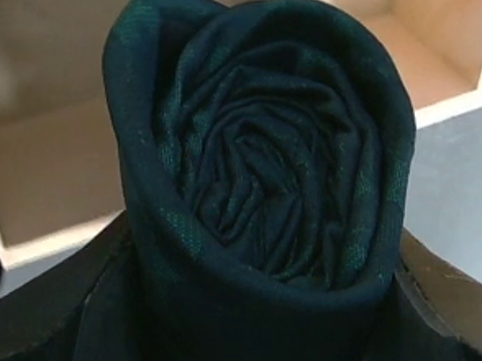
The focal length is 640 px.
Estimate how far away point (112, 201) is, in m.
0.18
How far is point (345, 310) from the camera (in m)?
0.10
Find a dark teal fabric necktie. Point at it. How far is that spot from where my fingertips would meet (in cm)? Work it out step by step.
Where the fingertips would meet: pixel (258, 215), depth ≈ 14.9 cm
Dark teal fabric necktie: pixel (263, 115), depth ≈ 12.1 cm
Forward = object depth - fingertip depth = 12.1 - 14.9 = -2.8 cm
Right of the fingertips ≈ 0.1 cm
Down from the fingertips ≈ -2.2 cm
Total distance = √(forward² + right² + down²) = √((-2.8)² + 0.1² + (-2.2)²) = 3.6 cm
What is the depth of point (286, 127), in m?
0.12
